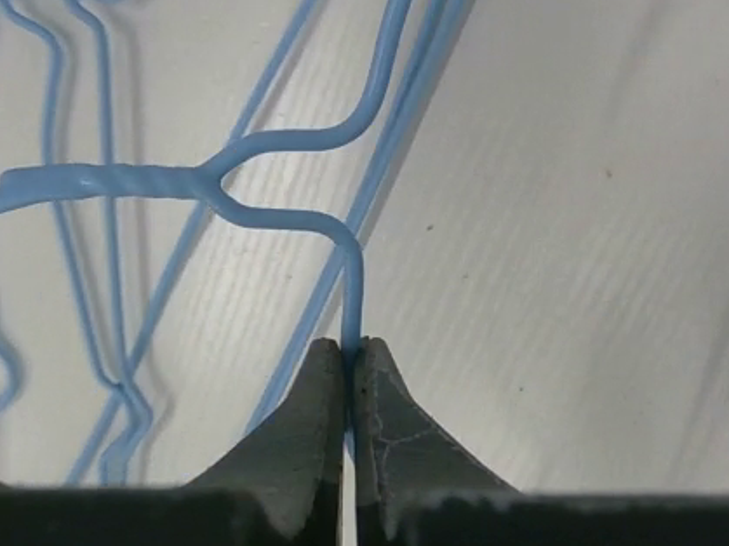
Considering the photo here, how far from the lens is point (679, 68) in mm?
233

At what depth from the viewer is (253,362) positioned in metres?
0.28

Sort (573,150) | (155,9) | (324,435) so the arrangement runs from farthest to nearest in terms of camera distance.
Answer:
(155,9) → (573,150) → (324,435)

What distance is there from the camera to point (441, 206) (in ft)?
0.84

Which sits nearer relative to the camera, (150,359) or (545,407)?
(545,407)

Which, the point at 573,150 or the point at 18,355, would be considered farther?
the point at 18,355

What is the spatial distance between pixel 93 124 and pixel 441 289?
0.14 meters

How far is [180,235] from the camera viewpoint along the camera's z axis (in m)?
0.28

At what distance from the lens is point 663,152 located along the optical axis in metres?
0.24

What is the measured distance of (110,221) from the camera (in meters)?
0.28

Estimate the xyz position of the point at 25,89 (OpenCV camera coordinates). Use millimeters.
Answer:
(-129, -70, 283)

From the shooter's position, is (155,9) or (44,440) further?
(44,440)

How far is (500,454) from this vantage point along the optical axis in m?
0.27

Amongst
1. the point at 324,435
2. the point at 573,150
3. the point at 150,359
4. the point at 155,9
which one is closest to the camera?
the point at 324,435

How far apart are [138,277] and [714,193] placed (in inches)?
8.04

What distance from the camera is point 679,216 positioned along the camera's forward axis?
0.24m

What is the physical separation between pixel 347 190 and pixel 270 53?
0.179 feet

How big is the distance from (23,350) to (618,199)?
0.23 meters

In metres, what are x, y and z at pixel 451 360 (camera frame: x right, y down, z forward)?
(0.030, 0.031, 0.265)

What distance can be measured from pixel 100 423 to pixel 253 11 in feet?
0.56

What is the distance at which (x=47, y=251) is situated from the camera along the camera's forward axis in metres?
0.29

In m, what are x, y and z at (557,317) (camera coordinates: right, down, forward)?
(0.065, 0.015, 0.254)

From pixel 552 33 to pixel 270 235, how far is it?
11.7cm
